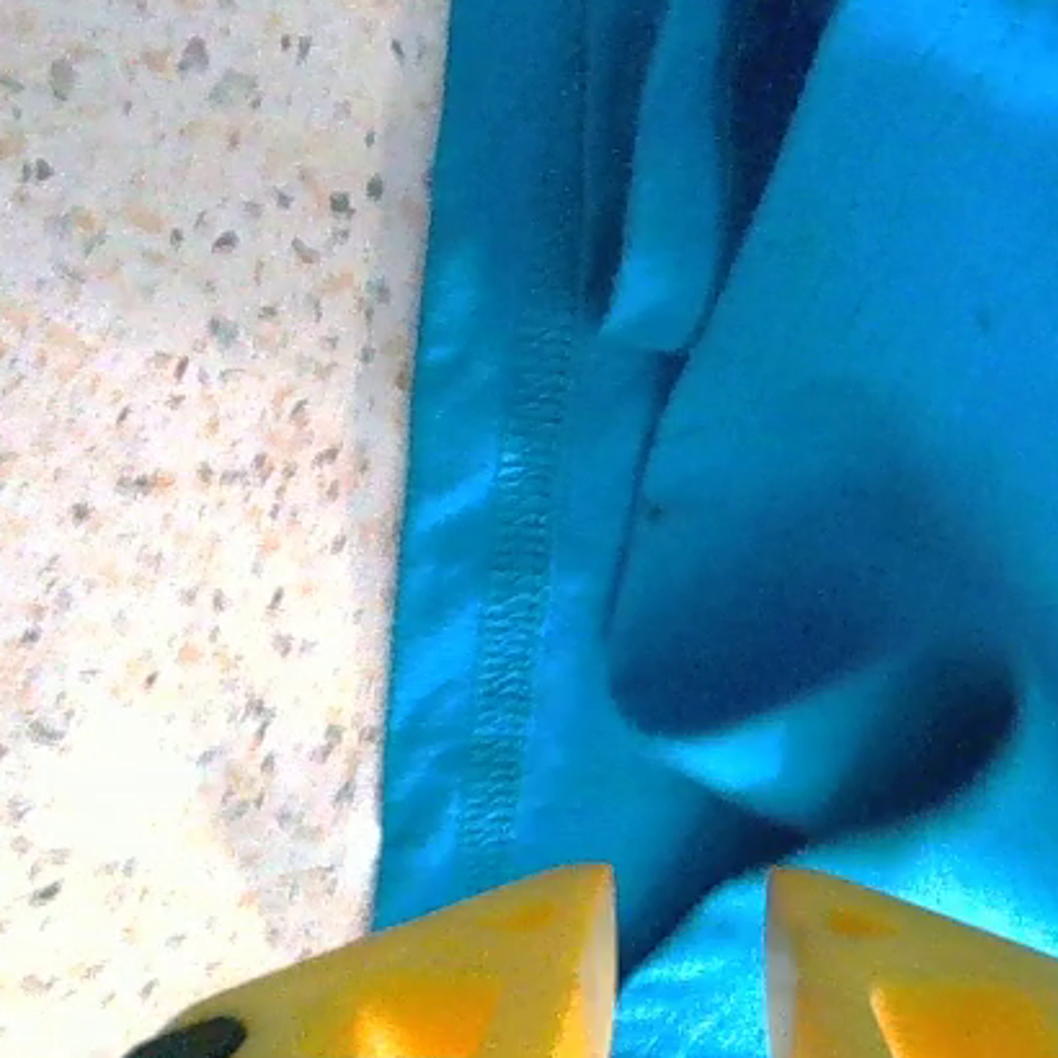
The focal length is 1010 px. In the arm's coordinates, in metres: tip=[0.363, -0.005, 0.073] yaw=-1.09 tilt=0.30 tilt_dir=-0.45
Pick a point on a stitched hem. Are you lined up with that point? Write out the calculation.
Stitched hem: at (514, 607)
Going straight down, the gripper lands at: (592, 673)
Gap right in the image ≈ -0.010 m
Gap up in the image ≈ 0.011 m
Image right, in the arm's axes = (cos(yaw), sin(yaw)) = (cos(-1.09), sin(-1.09)) = (0.462, -0.887)
Image up, in the arm's axes = (-sin(yaw), cos(yaw)) = (0.887, 0.462)
Move = gap right * image right + gap up * image up = -0.010 * (0.462, -0.887) + 0.011 * (0.887, 0.462) = (0.005, 0.014) m
New position = tip + move = (0.363, -0.005) + (0.005, 0.014) = (0.368, 0.009) m
Length of the move = sqrt(0.005^2 + 0.014^2) = 0.015 m
Lined up (within 0.02 m)? 0.015 < 0.02, so yes
